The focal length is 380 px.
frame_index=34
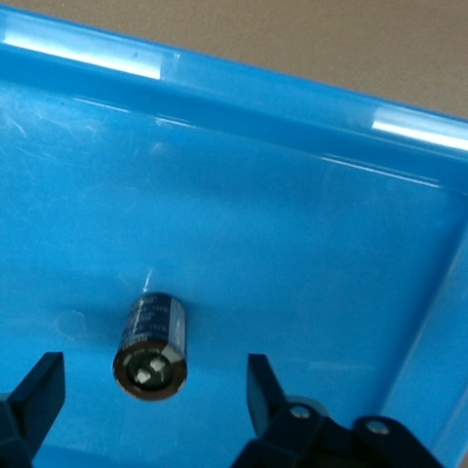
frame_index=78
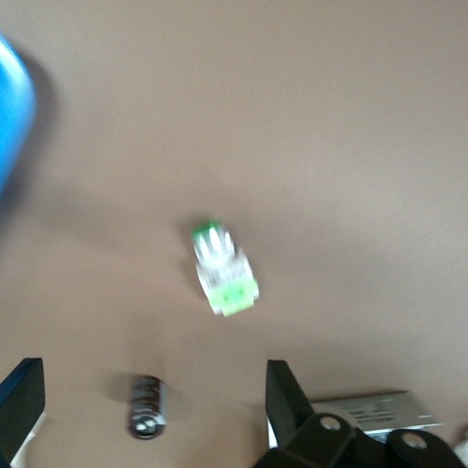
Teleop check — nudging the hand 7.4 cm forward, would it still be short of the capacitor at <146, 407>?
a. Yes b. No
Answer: a
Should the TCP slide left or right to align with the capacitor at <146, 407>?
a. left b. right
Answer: a
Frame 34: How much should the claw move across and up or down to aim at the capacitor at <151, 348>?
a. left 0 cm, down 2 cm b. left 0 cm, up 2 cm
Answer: b
